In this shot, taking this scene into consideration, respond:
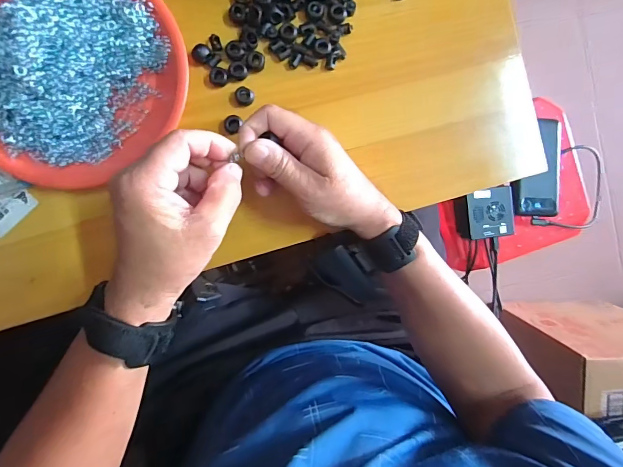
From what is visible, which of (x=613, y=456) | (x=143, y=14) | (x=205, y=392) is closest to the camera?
(x=613, y=456)

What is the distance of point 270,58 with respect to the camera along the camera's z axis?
363mm

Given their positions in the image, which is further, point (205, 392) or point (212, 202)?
point (205, 392)

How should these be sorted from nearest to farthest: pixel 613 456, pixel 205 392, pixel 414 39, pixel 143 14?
pixel 613 456 < pixel 143 14 < pixel 414 39 < pixel 205 392

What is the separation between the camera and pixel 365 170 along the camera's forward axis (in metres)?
0.392

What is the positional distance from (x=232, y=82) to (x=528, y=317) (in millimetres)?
721

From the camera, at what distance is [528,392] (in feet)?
1.106

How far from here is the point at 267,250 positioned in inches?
15.38

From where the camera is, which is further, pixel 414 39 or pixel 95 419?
pixel 414 39

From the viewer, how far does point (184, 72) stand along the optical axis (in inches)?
13.40

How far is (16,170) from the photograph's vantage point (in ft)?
1.152

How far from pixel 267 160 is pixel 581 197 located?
570 millimetres

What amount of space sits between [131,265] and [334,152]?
16.9 centimetres

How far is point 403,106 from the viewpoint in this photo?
37.7 cm

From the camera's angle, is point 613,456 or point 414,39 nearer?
point 613,456

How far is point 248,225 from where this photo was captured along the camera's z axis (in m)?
0.389

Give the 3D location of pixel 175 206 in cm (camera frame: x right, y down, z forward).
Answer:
(-9.2, -1.9, 27.0)

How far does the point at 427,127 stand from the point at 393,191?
7.3 centimetres

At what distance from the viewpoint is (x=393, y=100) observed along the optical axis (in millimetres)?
376

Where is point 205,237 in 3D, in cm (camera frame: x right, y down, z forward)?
(-7.3, 0.2, 27.3)

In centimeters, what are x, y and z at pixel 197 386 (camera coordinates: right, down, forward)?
(-12.2, 16.4, 43.5)

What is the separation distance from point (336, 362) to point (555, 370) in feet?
1.595

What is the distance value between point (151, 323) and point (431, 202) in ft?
0.908
